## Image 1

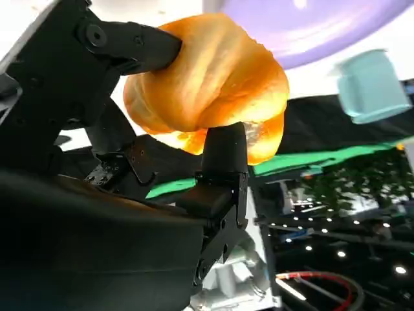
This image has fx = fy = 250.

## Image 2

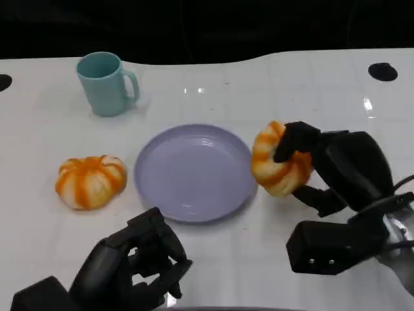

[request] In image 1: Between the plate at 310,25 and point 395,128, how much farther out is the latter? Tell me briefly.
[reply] 59.8 cm behind.
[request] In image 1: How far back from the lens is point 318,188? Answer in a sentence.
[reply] That's 401.5 cm.
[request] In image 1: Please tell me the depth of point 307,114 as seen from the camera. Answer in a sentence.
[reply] I'd say 75.7 cm.
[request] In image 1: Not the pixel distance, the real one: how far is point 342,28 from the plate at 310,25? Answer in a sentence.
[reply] The distance is about 3.8 cm.
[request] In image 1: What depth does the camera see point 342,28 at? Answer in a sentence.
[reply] The depth is 28.0 cm.
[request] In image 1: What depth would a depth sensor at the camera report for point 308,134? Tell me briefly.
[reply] Around 75.8 cm.
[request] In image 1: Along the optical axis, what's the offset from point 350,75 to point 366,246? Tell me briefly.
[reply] 414.4 cm, approximately.
